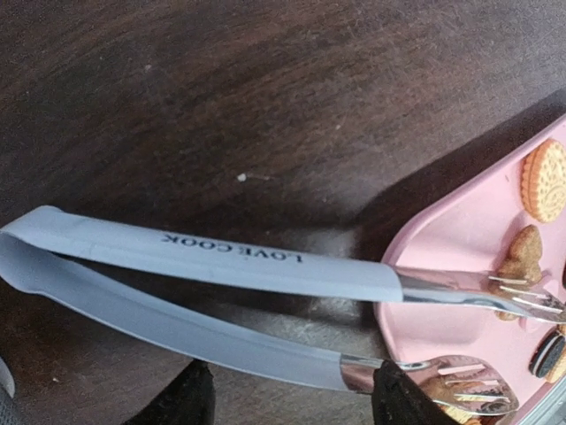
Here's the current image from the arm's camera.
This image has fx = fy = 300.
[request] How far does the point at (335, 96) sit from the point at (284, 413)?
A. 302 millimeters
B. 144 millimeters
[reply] B
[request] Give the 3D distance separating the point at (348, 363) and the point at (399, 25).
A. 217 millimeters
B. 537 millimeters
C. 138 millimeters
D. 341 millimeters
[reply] C
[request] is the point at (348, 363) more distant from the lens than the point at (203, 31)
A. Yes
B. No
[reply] A
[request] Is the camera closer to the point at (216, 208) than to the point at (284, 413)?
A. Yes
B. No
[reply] A
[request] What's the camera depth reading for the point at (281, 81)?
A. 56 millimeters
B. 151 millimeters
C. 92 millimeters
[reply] C
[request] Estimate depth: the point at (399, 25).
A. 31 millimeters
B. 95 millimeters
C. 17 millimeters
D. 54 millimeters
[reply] B
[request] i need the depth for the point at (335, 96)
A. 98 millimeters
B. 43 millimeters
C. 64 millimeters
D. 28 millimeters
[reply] A
